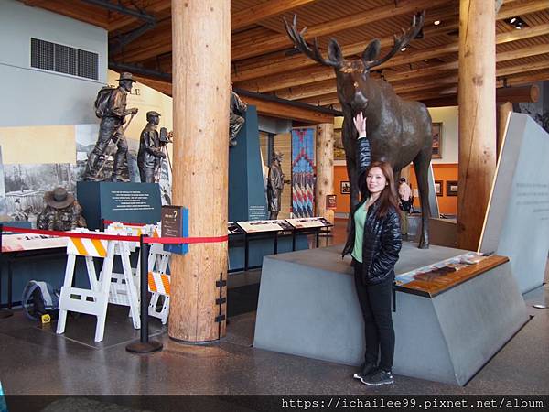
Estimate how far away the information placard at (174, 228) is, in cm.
362.1
